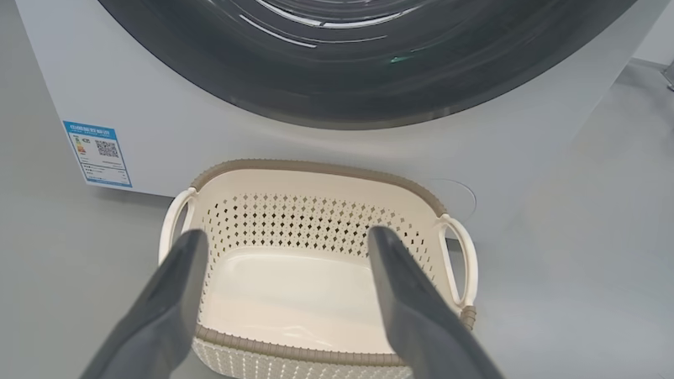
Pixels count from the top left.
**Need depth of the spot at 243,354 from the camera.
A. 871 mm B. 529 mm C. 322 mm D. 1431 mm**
C.

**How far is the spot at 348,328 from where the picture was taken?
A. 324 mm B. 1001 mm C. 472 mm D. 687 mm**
C.

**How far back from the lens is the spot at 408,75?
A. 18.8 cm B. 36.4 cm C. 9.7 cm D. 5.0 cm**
B.

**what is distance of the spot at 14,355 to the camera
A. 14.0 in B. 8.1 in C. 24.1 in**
A.

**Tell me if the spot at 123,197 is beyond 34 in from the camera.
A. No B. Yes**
A.

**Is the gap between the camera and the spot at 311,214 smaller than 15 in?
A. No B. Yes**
A.

